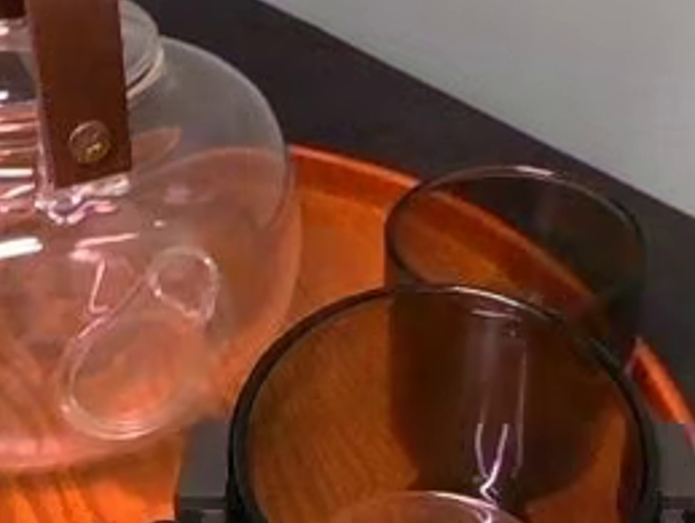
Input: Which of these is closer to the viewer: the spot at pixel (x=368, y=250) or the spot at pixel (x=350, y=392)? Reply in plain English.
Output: The spot at pixel (x=350, y=392) is nearer the lens.
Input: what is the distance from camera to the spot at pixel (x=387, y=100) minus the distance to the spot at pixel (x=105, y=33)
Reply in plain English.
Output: It's 26.3 cm farther away.
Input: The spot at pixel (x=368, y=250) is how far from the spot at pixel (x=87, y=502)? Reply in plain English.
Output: Roughly 13.5 cm.
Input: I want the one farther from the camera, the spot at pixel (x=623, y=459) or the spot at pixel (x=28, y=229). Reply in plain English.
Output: The spot at pixel (x=28, y=229) is more distant.
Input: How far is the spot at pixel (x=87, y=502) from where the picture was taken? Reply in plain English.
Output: 28.0 cm.
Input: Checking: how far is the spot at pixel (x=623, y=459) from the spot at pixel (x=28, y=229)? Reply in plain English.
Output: I get 14.5 cm.
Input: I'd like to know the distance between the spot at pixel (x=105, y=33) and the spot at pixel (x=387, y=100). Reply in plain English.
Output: They're about 27.4 cm apart.
